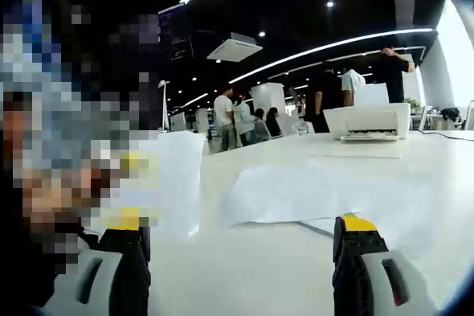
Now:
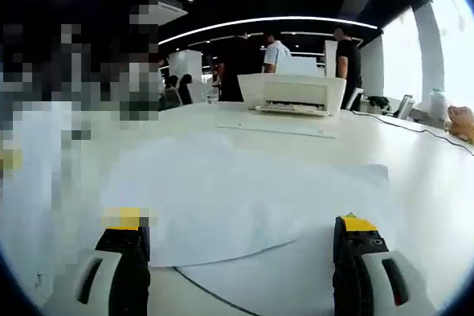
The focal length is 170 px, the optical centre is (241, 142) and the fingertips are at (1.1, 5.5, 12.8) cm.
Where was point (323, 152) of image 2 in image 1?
[390, 168]
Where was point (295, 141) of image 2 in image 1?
[370, 163]
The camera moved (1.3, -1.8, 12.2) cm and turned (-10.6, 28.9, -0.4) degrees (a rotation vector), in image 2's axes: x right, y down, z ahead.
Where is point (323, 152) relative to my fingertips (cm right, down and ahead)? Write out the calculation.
In image 1: (390, 168)
Lens distortion: too large to triangulate
Depth by eye ≈ 25.2 cm
Right of the camera ≈ 13.3 cm
Down from the camera ≈ 1.6 cm
Offset = (right, down, depth) - fingertips = (13.3, 1.6, 25.2) - (1.1, 5.5, 12.8) = (12.2, -3.9, 12.4) cm
Would the fingertips close on that exact spot? no
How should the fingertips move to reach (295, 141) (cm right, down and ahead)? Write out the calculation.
In image 1: (370, 163)
Lens distortion: too large to triangulate
Depth by eye ≈ 30.5 cm
Right of the camera ≈ 10.0 cm
Down from the camera ≈ -0.2 cm
Offset = (right, down, depth) - fingertips = (10.0, -0.2, 30.5) - (1.1, 5.5, 12.8) = (8.9, -5.7, 17.7) cm
Would the fingertips close on that exact spot? no
